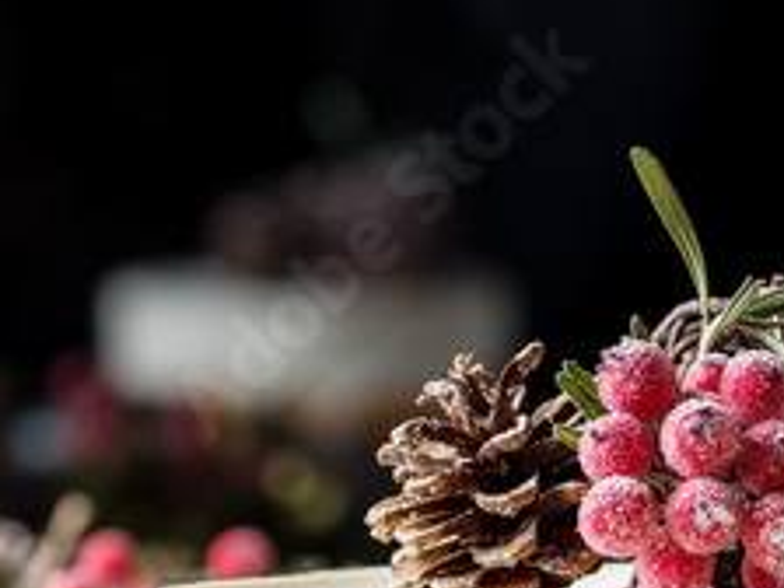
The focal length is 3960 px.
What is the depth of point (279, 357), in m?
1.981
